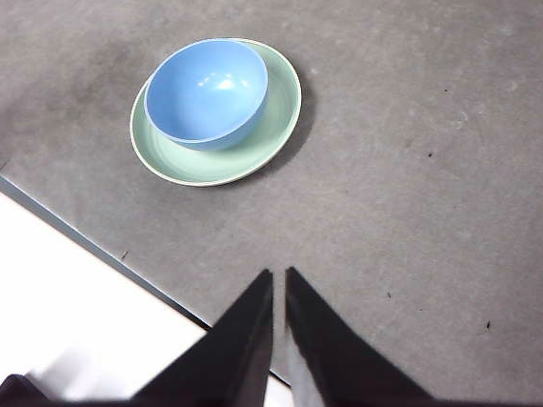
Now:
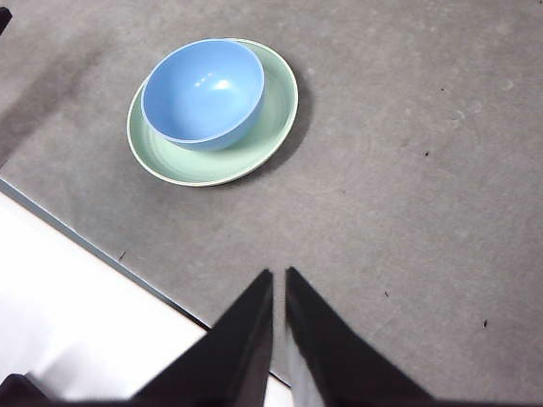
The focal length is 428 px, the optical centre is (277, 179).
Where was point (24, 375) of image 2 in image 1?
[24, 375]
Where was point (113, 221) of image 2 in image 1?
[116, 221]
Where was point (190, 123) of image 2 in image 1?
[193, 123]
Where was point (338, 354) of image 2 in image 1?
on the gripper
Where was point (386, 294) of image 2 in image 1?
[388, 295]
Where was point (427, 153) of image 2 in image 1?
[430, 154]
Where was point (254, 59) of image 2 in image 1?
[258, 59]
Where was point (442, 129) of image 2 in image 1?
[445, 130]
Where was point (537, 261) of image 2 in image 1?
[541, 263]
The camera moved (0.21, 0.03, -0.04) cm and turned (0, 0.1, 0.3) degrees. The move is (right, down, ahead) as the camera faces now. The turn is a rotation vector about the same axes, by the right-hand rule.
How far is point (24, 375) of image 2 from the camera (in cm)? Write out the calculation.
Same point in image 1: (24, 375)
Lens distortion: small
With the camera's turn undone = (24, 375) rotated by (0, -0.1, -0.3) degrees = (24, 377)
Shift in y = 377 - 375 = 2 px, too small to triangulate
Depth ≈ 41.0 cm
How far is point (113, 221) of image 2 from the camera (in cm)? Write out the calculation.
Same point in image 1: (116, 221)
Lens distortion: small
With the camera's turn undone = (116, 221) rotated by (0, -0.1, -0.3) degrees = (115, 222)
Shift in x = 115 - 113 = 2 px, too small to triangulate
Depth ≈ 46.8 cm
